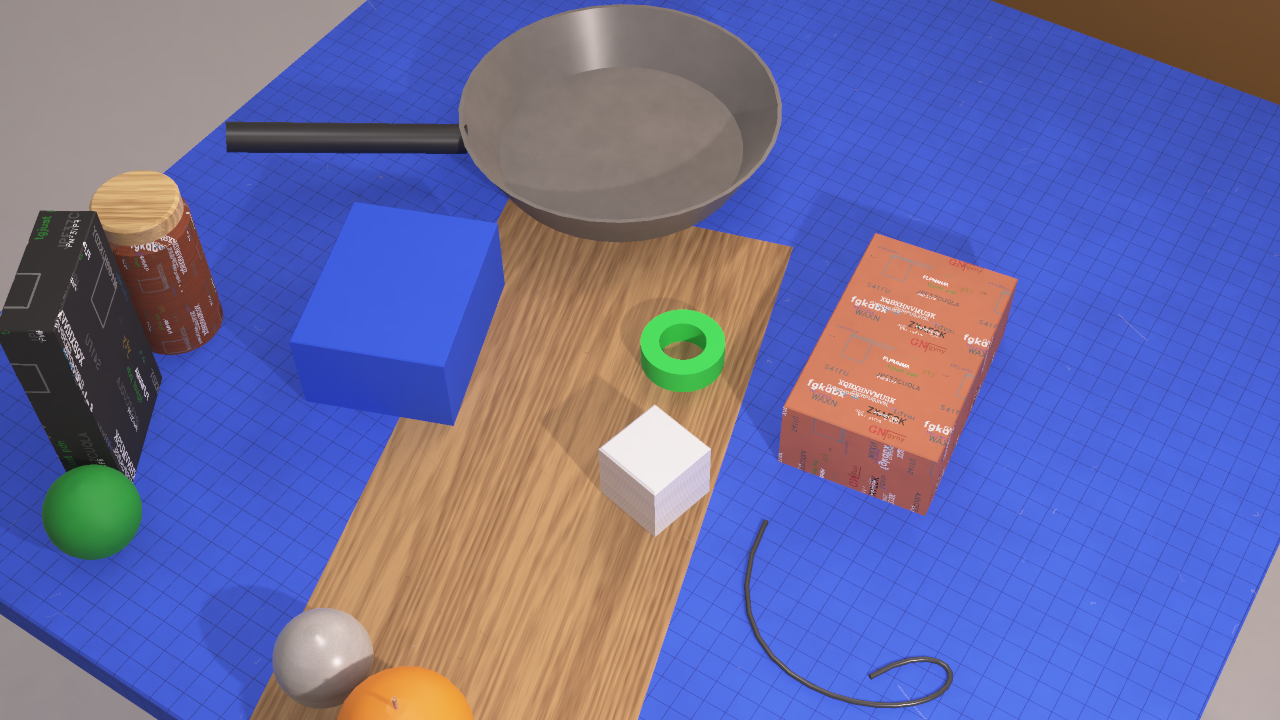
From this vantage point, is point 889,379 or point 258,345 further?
point 258,345

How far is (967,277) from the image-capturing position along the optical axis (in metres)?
1.035

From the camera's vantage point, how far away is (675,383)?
1.046m

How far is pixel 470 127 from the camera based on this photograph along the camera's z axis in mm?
1165

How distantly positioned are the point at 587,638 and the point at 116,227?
1.279 feet

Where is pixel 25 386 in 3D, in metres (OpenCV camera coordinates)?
(-0.360, 0.016, 0.920)

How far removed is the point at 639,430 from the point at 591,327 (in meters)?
0.139

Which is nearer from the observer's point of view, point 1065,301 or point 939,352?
point 939,352

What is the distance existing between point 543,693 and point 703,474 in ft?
0.553

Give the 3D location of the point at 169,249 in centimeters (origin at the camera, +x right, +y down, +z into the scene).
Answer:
(-30.0, -7.1, 100.2)

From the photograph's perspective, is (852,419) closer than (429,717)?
No

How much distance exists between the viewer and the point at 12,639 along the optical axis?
6.307 ft

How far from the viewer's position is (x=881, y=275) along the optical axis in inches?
40.83

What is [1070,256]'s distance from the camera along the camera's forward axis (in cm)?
112.7

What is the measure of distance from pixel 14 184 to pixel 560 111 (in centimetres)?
150.4

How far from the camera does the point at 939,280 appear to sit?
3.392ft

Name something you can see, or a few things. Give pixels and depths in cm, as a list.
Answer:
- block (654, 470): 95.3 cm

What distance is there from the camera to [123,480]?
0.957m
